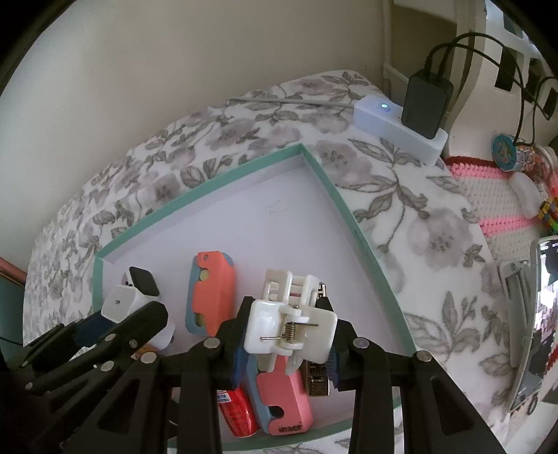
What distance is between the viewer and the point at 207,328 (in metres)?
0.15

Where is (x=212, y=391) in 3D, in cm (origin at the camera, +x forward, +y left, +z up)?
(5.4, 2.2, -4.5)

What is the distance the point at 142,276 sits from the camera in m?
0.18

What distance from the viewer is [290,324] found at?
0.09 meters

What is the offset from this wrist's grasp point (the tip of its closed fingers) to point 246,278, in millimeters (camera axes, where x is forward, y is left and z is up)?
(52, 32, 9)

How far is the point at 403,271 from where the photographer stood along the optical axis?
15.9 cm

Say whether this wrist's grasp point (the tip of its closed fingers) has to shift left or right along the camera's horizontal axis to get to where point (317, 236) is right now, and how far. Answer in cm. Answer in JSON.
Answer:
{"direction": "right", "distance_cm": 2.9}

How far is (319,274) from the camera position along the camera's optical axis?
0.17m

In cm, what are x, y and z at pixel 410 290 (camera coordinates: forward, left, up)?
(15.1, -10.4, -3.6)

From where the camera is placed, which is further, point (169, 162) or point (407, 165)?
point (169, 162)

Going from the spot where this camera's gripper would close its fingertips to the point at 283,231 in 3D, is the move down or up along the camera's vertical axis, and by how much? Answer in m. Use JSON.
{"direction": "up", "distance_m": 0.050}

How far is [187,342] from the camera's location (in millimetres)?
169

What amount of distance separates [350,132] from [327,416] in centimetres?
29.4

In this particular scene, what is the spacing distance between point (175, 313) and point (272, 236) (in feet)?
0.39

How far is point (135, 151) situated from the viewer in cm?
33.8

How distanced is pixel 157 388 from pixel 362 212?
0.636 feet

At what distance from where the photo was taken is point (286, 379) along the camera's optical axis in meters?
0.13

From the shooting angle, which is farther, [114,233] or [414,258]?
[114,233]

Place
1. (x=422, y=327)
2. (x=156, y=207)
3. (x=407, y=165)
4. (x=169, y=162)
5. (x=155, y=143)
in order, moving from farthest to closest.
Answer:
(x=155, y=143) → (x=169, y=162) → (x=156, y=207) → (x=407, y=165) → (x=422, y=327)

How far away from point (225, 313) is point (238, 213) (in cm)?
9.8

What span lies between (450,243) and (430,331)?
83mm

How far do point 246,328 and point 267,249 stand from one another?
106 millimetres

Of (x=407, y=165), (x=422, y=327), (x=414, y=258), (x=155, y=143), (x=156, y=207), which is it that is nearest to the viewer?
(x=422, y=327)

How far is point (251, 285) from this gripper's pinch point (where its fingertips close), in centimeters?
5.7

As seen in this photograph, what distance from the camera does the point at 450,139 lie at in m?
0.18

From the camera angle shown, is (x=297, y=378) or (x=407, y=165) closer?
(x=297, y=378)

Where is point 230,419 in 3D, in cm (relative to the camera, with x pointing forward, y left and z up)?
(12.1, 4.0, -13.1)
